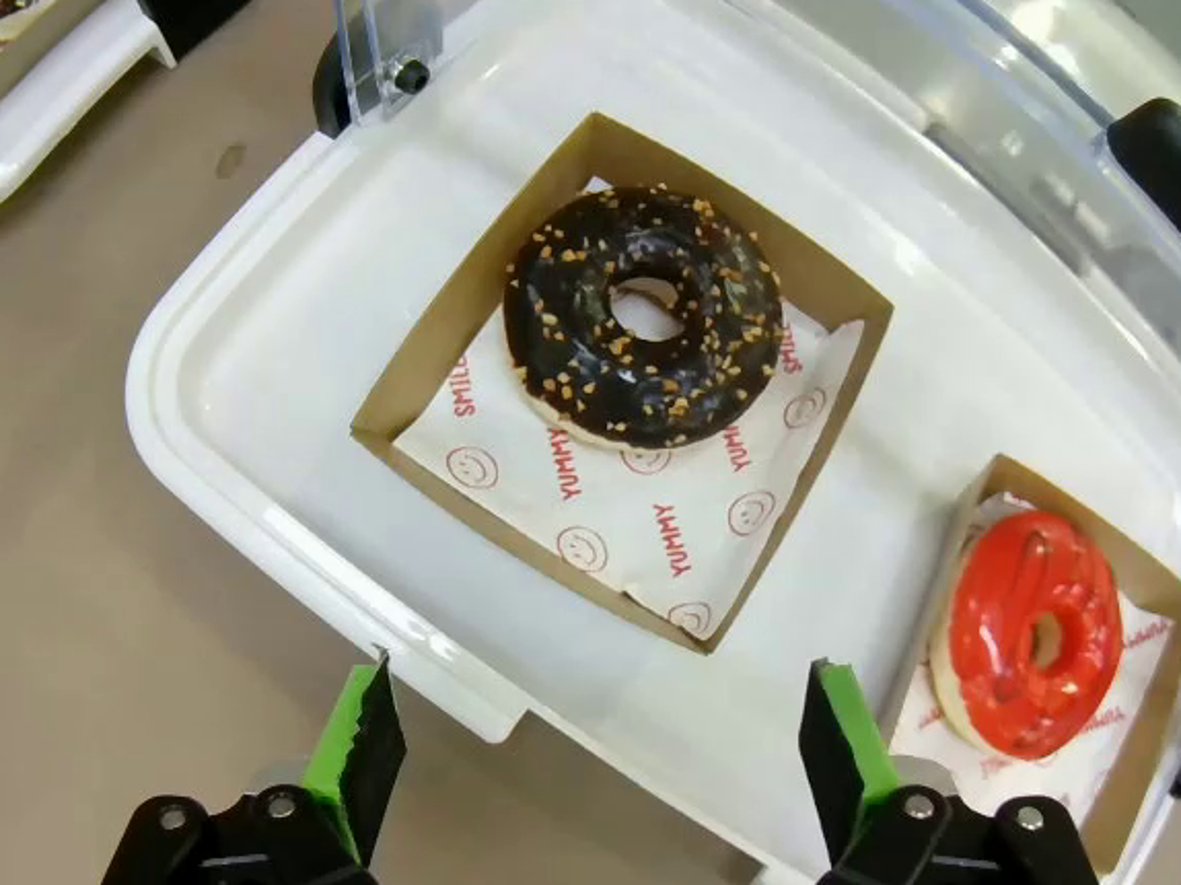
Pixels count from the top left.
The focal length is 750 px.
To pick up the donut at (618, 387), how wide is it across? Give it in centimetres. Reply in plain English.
Somewhere near 8.9 centimetres.

